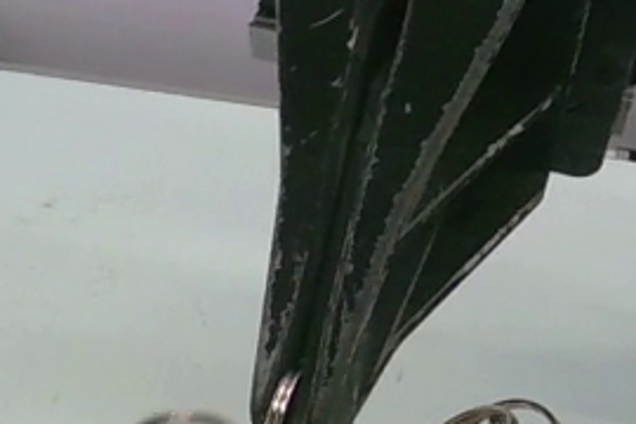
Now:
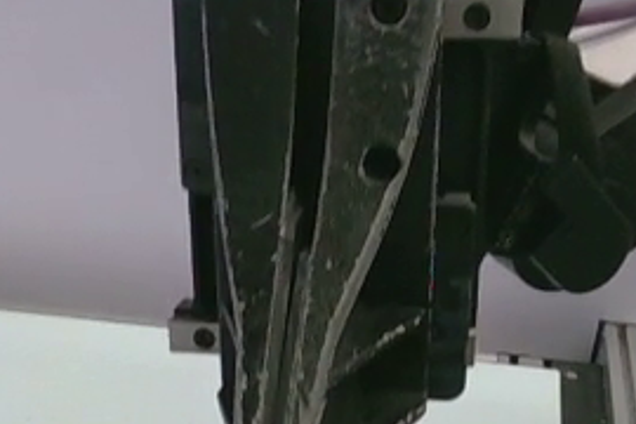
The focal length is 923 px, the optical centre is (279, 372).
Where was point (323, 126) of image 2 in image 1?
moved
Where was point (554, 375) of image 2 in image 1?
out of view
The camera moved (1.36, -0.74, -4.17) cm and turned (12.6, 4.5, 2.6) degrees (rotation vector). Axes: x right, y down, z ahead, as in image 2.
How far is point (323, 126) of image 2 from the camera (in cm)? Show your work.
Same point in image 1: it moved, so can't triangulate
Depth ≈ 19.8 cm
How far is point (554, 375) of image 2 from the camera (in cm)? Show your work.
Same point in image 1: out of view, so can't triangulate
Depth ≈ 80.4 cm
